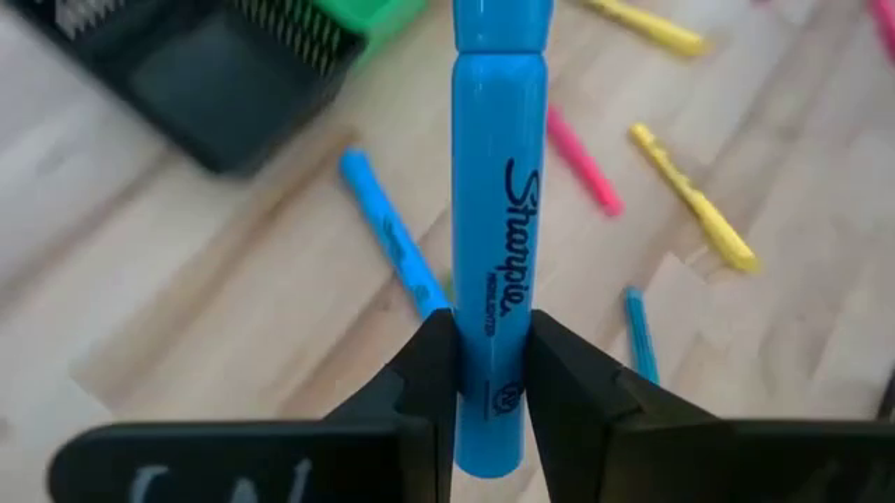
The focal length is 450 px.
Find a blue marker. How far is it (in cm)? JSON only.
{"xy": [501, 27], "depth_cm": 7.1}
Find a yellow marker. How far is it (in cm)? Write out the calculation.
Position in the image: (734, 250)
Edge pixels: (632, 128), (752, 271)
Apparent span = sqrt((752 - 632)^2 + (271 - 128)^2) = 187 px
Physical span ≈ 13.5 cm
Distance = focal length * physical span / apparent span = 450 * 13.5 / 187 = 32.5 cm
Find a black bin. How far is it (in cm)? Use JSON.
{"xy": [228, 67], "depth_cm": 27.6}
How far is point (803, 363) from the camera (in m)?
0.33
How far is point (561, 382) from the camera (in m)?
0.07
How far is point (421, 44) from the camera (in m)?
0.31
